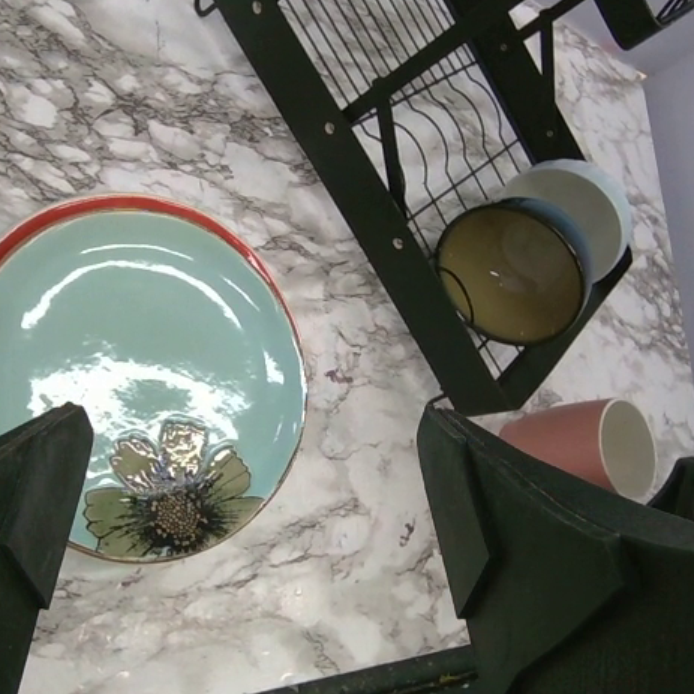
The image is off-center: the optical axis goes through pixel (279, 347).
- Identify the pink mug and give its position relative to the camera as x, y, z in millimetres, using the axes x right, y down, z forward.
= 241, 71, 441
- Measured from the camera, what are the coordinates of the flower along x right, y down, z forward? Please use millimetres.
= -57, 87, 334
